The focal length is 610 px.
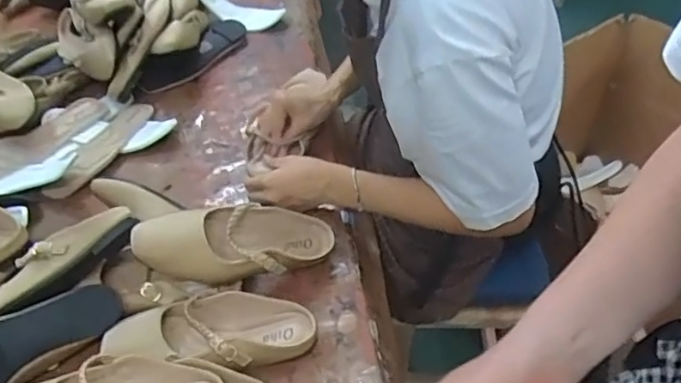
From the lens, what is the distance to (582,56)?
162.4 cm

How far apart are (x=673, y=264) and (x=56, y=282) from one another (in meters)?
0.565

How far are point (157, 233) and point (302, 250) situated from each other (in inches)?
7.00

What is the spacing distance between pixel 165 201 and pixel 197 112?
0.228 m

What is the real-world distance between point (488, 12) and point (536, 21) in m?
0.095

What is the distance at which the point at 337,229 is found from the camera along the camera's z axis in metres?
0.791

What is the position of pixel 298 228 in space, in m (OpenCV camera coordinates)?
(-0.051, 0.045, 0.731)

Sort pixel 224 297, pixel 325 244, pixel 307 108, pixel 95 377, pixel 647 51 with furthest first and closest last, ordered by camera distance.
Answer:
pixel 647 51, pixel 307 108, pixel 325 244, pixel 224 297, pixel 95 377

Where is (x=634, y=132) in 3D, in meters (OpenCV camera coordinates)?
(0.832, -0.167, 1.754)

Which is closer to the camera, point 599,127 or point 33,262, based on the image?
point 33,262

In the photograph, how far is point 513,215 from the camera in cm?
65.1

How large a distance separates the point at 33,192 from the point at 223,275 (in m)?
0.317

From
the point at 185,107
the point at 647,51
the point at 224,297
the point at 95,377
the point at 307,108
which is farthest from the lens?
the point at 647,51

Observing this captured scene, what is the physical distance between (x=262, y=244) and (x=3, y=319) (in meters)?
0.283

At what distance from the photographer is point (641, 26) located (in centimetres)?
159.9

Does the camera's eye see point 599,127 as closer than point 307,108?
No

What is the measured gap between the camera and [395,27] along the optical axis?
55.1 centimetres

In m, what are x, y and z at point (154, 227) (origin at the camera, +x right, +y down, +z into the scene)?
(-0.200, 0.039, 0.643)

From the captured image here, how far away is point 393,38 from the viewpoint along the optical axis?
561 mm

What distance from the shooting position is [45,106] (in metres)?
0.919

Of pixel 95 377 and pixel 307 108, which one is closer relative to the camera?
pixel 95 377

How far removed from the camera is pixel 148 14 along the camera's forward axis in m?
0.993

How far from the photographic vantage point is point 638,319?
412mm
